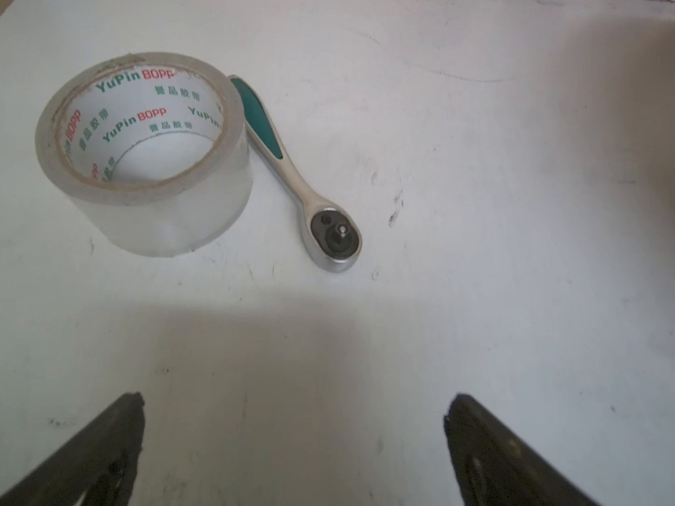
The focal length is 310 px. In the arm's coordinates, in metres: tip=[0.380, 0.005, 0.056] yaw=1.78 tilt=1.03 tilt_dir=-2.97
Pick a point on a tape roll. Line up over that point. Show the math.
Tape roll: at (142, 148)
Where the gripper would land: (291, 418)
Gap right in the picture ≈ -0.096 m
Gap up in the picture ≈ 0.141 m
Picture right, in the arm's axes = (cos(yaw), sin(yaw)) = (cos(1.78), sin(1.78)) = (-0.208, 0.978)
Picture up, in the arm's axes = (-sin(yaw), cos(yaw)) = (-0.978, -0.208)
Move = gap right * picture right + gap up * picture up = -0.096 * (-0.208, 0.978) + 0.141 * (-0.978, -0.208) = (-0.118, -0.123) m
Target = tip + move = (0.380, 0.005) + (-0.118, -0.123) = (0.262, -0.118) m
Distance to move = sqrt((-0.118)^2 + (-0.123)^2) = 0.170 m
Lined up to begin with (within 0.02 m)? 0.170 >= 0.02, so no
